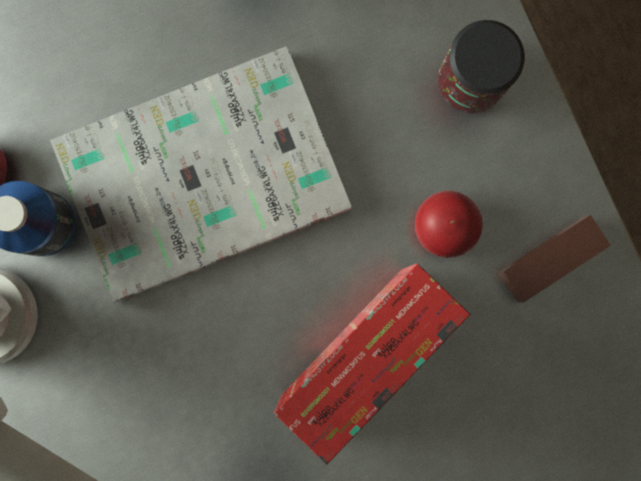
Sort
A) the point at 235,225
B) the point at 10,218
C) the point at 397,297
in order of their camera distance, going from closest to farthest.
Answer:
the point at 397,297
the point at 10,218
the point at 235,225

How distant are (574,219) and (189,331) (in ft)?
1.271

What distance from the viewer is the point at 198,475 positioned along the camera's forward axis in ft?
3.970

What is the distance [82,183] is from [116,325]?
14.1cm

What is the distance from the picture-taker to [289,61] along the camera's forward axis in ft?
3.934

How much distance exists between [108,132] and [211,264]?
15.8 cm

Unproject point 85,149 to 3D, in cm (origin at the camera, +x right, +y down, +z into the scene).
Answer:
(-22.3, -8.6, 119.5)

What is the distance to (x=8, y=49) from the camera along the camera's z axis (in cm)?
123.0

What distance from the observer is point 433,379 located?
1.214m

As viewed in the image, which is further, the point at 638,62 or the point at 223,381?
the point at 638,62

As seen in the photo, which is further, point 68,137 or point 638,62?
point 638,62

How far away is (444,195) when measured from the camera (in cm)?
117.6

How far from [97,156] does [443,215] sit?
331mm

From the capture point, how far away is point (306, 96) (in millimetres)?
1197

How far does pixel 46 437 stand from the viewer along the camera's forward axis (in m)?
1.212

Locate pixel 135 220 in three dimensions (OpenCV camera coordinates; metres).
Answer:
(-0.175, -0.019, 1.192)

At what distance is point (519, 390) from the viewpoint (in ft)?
3.981

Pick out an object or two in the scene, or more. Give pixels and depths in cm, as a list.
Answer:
- bottle (34, 220): 110.6 cm
- can (481, 66): 110.6 cm
